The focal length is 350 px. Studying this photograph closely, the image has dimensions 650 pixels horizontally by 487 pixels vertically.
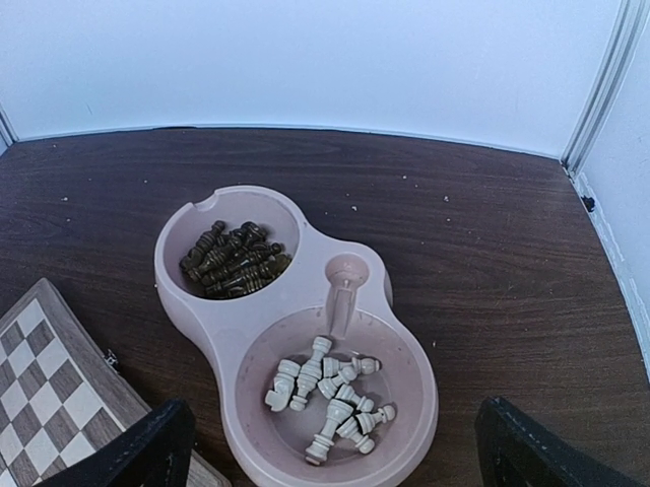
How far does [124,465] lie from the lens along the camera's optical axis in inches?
2.24

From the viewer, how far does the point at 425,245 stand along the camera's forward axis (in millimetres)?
347

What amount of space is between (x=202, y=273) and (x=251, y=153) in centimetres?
21.5

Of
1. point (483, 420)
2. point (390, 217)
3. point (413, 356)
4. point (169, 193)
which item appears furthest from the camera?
point (169, 193)

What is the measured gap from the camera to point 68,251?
335 mm

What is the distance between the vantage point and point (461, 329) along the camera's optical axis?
285mm

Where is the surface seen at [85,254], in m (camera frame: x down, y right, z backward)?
(0.016, -0.284, -0.332)

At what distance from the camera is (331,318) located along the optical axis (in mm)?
253

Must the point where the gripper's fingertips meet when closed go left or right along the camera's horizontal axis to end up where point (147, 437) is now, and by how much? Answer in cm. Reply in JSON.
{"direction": "left", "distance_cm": 4.8}

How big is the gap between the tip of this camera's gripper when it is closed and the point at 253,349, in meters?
0.144

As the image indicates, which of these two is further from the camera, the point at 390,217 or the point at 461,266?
the point at 390,217

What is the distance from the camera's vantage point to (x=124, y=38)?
41.4 cm

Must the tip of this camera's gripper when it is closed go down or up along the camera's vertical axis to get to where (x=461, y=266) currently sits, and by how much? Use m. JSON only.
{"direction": "up", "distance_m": 0.029}

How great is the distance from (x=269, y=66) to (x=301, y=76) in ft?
0.160

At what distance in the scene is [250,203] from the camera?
0.328 meters

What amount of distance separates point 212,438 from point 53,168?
525 millimetres

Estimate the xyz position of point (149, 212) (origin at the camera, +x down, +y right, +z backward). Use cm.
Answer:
(-3.4, -21.7, -37.7)

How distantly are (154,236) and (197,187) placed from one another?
88 millimetres

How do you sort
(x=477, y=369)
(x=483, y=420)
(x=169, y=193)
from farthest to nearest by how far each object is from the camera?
(x=169, y=193) → (x=477, y=369) → (x=483, y=420)

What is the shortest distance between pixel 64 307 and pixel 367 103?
1.538ft

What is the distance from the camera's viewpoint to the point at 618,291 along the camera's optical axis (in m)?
0.303

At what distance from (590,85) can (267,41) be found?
1.625 feet

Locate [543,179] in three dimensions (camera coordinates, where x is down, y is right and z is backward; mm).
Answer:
(-90, 311, -430)

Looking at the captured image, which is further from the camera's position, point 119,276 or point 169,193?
point 169,193

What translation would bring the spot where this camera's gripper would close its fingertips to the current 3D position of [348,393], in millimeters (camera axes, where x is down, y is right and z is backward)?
(53, 12, -134)

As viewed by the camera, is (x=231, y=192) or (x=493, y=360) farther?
(x=231, y=192)

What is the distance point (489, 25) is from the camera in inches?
14.50
